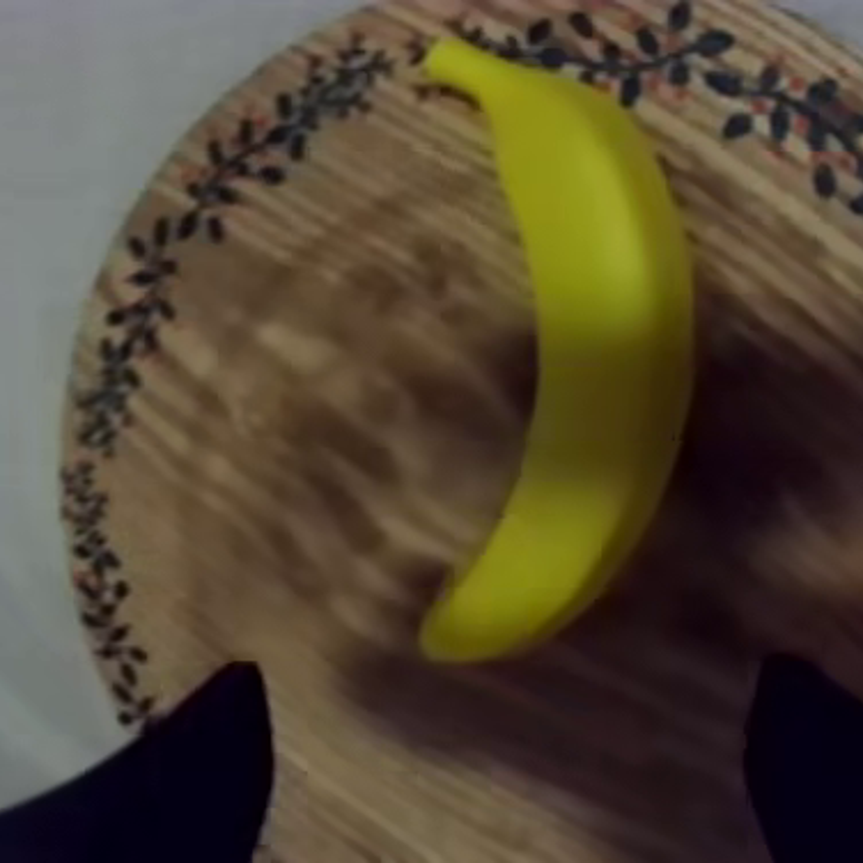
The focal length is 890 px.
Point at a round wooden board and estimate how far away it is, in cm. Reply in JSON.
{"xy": [294, 460], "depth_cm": 26.3}
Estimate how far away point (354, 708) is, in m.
0.28
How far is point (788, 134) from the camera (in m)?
0.19
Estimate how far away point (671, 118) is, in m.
0.20
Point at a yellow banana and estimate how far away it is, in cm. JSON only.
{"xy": [581, 345], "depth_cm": 19.6}
